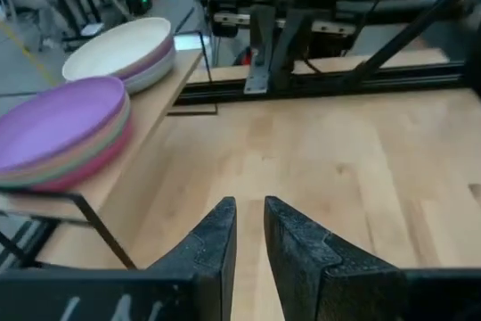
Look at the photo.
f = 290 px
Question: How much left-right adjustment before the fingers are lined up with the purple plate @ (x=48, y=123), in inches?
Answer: 9.4 in left to line up with the purple plate @ (x=48, y=123).

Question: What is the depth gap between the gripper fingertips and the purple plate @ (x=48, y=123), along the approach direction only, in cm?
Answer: Approximately 27.1 cm.

